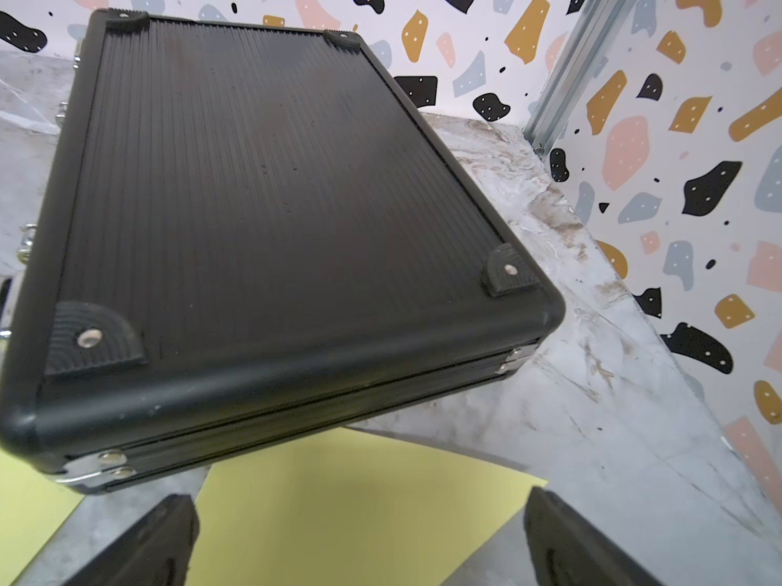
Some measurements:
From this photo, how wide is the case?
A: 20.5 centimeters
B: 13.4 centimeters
A
